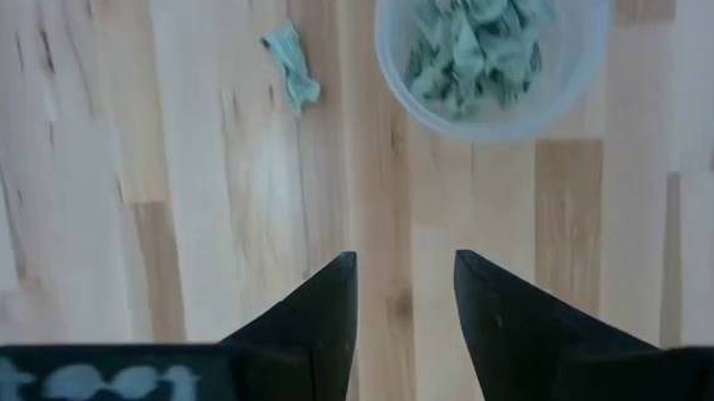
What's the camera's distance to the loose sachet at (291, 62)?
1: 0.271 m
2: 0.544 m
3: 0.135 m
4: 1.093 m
1
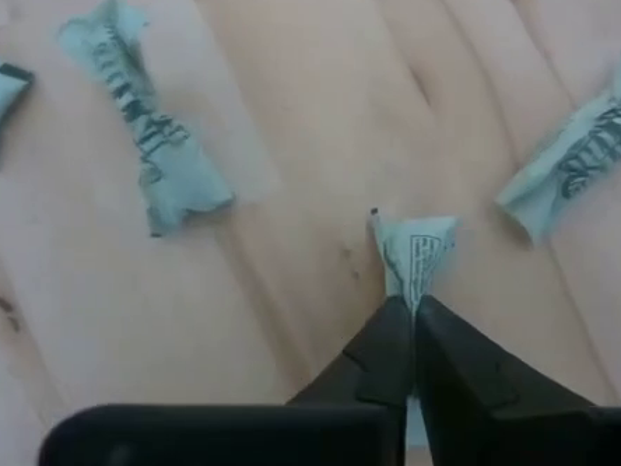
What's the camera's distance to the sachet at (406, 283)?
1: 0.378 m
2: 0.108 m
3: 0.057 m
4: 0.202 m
2
